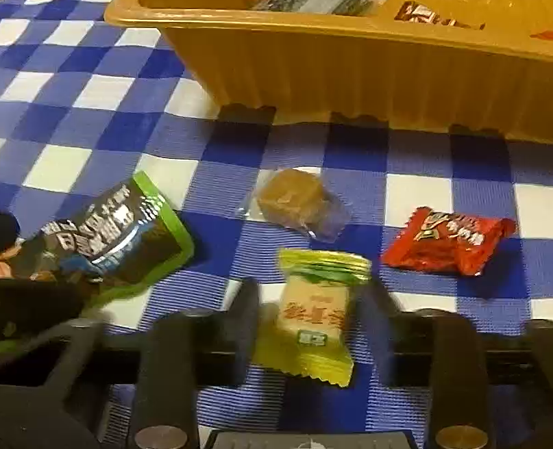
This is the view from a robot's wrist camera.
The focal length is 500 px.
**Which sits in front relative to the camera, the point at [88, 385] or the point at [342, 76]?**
The point at [88, 385].

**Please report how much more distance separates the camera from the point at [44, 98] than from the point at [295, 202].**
67 mm.

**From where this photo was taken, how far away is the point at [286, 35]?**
183 mm.

